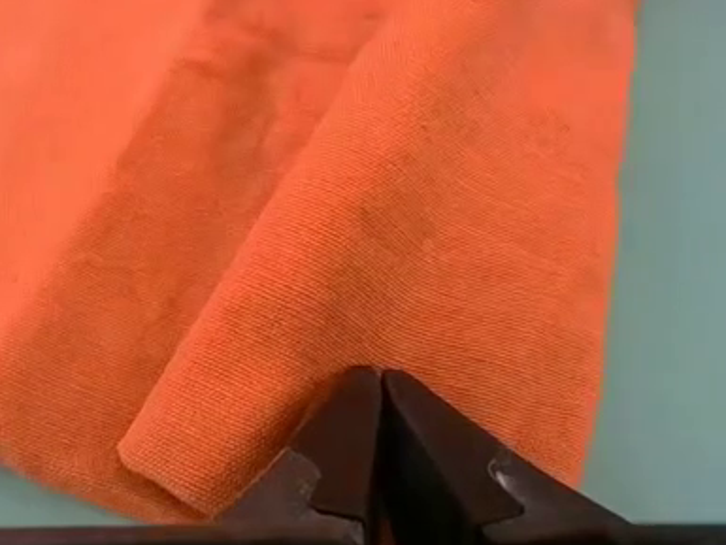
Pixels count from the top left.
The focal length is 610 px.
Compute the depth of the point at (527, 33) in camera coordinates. Its depth is about 13.0 cm.
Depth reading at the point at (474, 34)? Depth: 12.5 cm.
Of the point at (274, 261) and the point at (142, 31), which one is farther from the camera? That's the point at (142, 31).
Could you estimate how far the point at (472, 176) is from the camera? I'd say 12.0 cm.
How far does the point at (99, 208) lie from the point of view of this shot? 12.2 cm.
